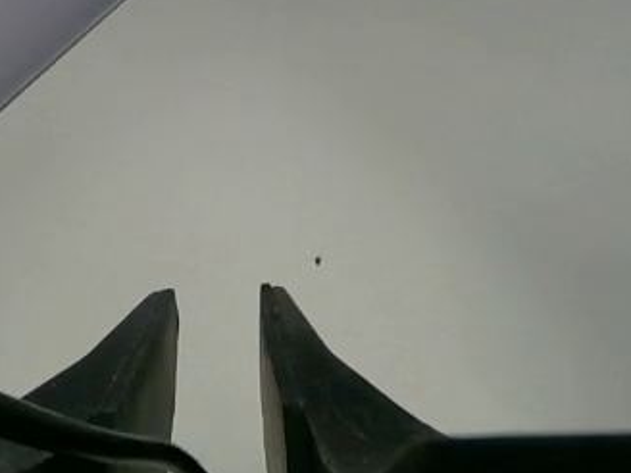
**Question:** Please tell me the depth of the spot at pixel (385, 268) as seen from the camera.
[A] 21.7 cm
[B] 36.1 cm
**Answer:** B

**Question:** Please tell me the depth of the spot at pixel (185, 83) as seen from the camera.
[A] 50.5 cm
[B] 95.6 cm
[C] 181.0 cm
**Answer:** A

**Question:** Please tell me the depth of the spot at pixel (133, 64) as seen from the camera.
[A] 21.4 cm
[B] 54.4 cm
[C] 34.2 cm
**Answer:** B

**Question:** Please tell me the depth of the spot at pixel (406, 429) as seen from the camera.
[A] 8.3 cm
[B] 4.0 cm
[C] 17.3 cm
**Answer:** A

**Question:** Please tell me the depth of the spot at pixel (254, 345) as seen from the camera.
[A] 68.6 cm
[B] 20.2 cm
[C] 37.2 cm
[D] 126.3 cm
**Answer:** C

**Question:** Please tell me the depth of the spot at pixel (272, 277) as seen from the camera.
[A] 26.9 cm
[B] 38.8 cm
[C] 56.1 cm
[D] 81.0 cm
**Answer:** B

